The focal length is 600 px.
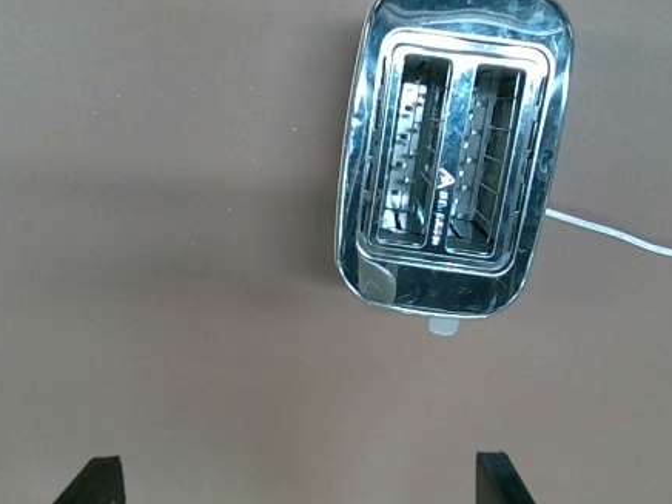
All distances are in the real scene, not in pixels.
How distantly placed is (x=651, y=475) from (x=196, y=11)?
708mm

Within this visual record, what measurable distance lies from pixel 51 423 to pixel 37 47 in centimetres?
42.9

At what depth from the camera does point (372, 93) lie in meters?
0.429

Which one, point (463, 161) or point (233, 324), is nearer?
point (463, 161)

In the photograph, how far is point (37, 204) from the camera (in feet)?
2.134

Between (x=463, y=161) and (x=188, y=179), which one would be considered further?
(x=188, y=179)

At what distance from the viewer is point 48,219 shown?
65.4cm

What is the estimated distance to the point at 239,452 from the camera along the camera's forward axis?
0.703 meters

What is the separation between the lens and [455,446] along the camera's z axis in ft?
2.241

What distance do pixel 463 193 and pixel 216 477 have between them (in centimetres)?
45.6

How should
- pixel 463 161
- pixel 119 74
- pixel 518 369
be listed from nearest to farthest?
1. pixel 463 161
2. pixel 119 74
3. pixel 518 369

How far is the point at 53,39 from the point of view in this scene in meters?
0.609

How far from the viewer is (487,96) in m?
0.463

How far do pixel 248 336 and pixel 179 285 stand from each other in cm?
9.5

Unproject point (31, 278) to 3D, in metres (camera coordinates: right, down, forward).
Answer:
(-0.343, 0.029, 0.671)

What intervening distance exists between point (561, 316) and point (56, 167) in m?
0.567

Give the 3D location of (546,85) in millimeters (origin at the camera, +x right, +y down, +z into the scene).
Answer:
(150, -118, 421)

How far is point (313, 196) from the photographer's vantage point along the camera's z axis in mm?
629

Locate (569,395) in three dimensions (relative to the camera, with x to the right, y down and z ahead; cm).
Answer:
(25.9, 15.9, 65.9)

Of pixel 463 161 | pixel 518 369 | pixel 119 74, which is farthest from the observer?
pixel 518 369

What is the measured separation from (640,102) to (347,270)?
357 mm

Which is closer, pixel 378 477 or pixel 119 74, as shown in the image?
pixel 119 74

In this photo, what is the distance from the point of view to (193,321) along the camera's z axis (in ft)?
2.198
